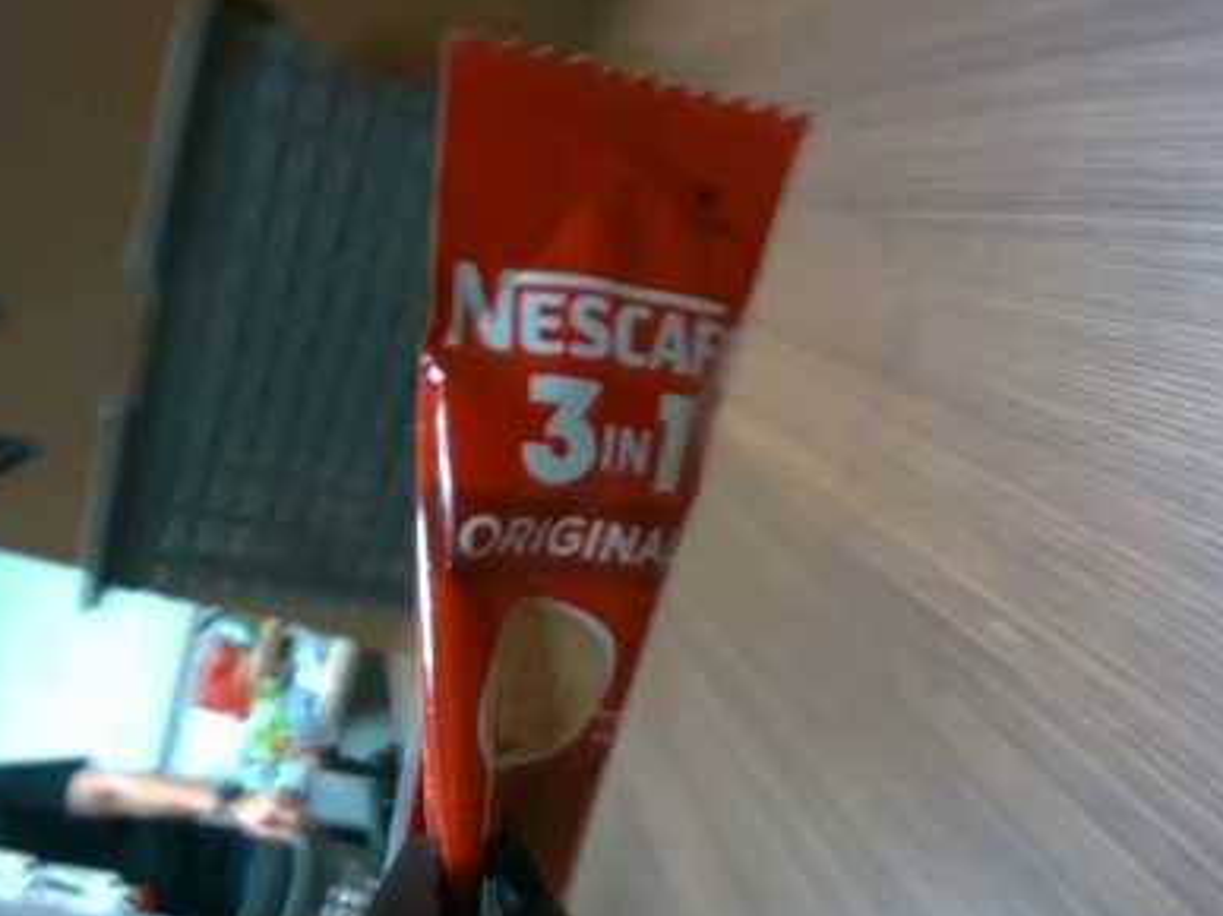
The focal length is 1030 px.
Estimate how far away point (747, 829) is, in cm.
34.6
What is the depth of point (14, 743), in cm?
276.7
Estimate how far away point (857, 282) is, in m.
0.359
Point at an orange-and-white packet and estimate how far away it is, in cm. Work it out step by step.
Position in the image: (608, 172)
Opposite edges: (437, 834), (629, 78)
Apparent span = sqrt((629 - 437)^2 + (834 - 78)^2) = 780 px
Real span: about 6.3 cm
Depth = focal length * real span / apparent span = 1030 * 6.3 / 780 = 8.3 cm
